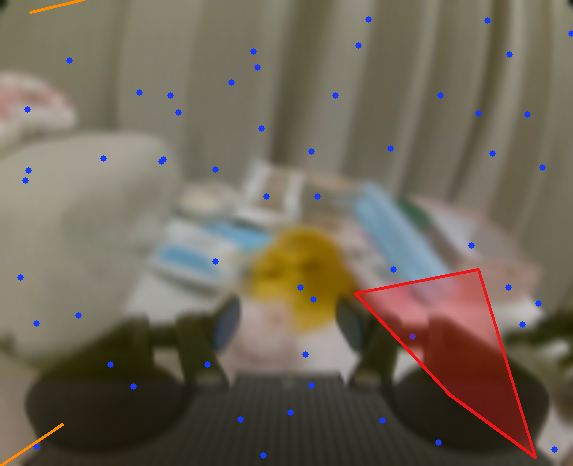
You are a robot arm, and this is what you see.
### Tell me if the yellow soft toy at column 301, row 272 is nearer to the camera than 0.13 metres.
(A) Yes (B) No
(B) No

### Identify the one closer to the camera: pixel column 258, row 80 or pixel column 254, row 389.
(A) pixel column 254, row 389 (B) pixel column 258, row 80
(A) pixel column 254, row 389

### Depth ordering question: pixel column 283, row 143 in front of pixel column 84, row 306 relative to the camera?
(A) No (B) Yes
(A) No

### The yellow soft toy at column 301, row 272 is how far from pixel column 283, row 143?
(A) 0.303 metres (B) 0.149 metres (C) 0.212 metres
(A) 0.303 metres

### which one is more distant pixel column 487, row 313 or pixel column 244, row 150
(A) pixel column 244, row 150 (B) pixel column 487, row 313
(A) pixel column 244, row 150

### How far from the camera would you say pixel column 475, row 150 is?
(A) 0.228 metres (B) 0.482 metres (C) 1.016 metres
(B) 0.482 metres

